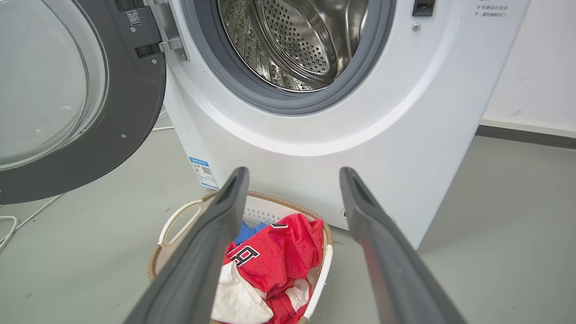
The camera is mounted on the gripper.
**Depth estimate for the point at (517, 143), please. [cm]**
78.9

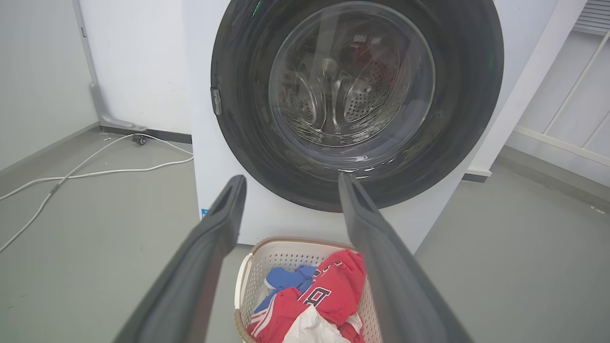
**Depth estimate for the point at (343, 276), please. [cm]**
49.7

